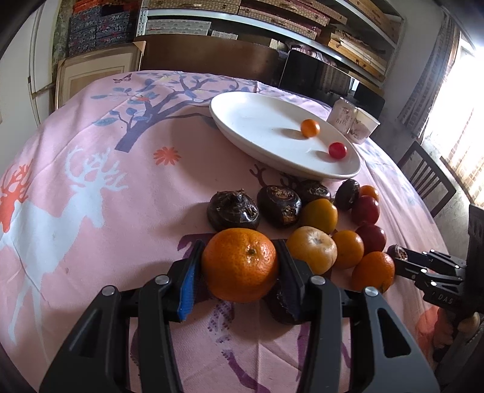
**Question:** If you covered the left half of this photo with your hand, would most of the small red fruit at (x=337, y=150) still be visible?
**Answer:** Yes

**Question:** A cursor meant for the large orange mandarin at (x=240, y=264) was placed on the small red fruit at (x=337, y=150) by mistake. Which direction, as seen in this photo, corrects it: left or right?
**Answer:** Left

**Question:** After a quarter turn clockwise of the image, which of the small orange fruit at (x=310, y=128) or the large orange mandarin at (x=240, y=264) lies closer to the right edge?
**Answer:** The small orange fruit

**Question:** Which direction should the small orange fruit at (x=310, y=128) be pushed, toward the camera or away from the camera, so it ends up the same distance from the lens as the large orange mandarin at (x=240, y=264)?
**Answer:** Toward the camera

